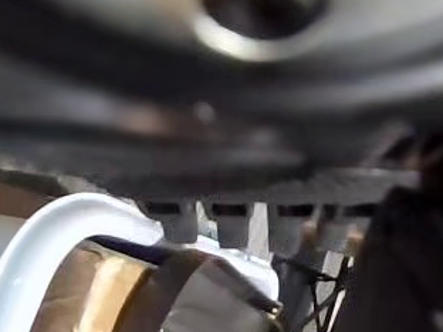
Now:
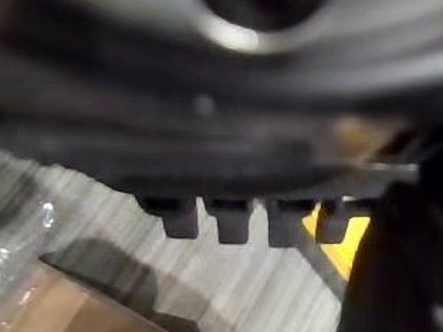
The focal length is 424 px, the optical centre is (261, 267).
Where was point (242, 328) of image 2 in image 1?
hidden
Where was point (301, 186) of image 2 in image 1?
on the gripper
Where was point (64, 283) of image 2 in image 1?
out of view
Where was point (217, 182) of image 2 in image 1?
on the gripper
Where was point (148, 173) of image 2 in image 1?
on the gripper
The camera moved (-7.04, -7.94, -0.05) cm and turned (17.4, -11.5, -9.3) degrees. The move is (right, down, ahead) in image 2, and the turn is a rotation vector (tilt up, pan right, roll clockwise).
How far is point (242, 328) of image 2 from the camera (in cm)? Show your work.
Match in image 1: hidden, so can't triangulate
Depth by eye ≈ 111.1 cm
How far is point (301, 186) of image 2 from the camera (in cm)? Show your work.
Match in image 1: it moves with the camera, so can't triangulate
Depth by eye ≈ 7.0 cm
